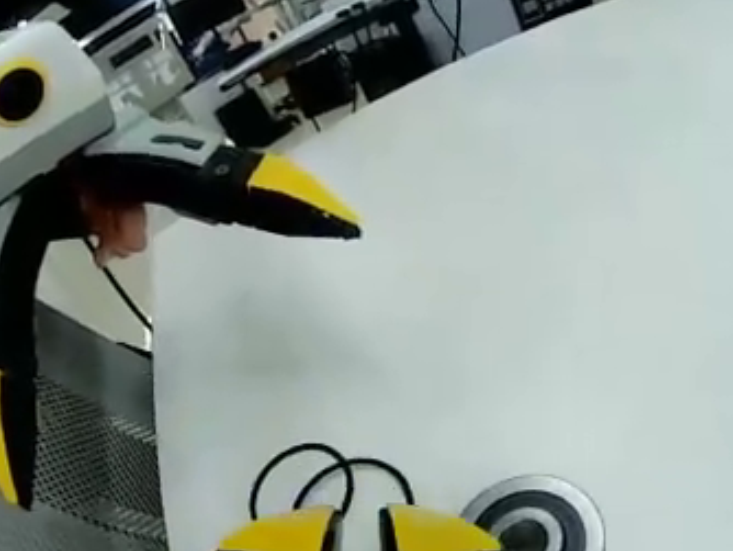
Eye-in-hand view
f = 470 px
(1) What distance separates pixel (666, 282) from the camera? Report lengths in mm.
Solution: roughly 163 millimeters
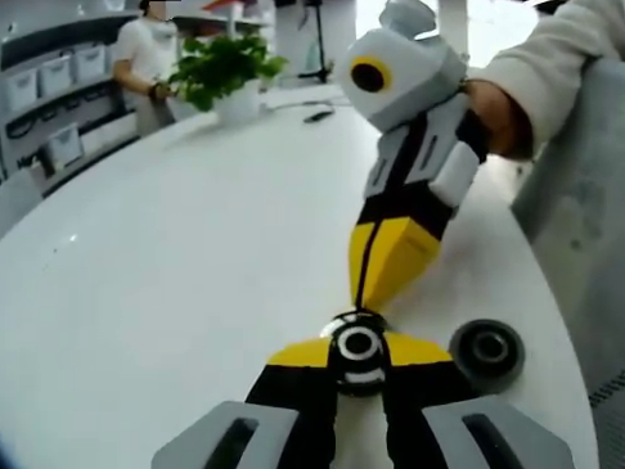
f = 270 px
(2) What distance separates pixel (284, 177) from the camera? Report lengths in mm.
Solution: roughly 353 millimeters
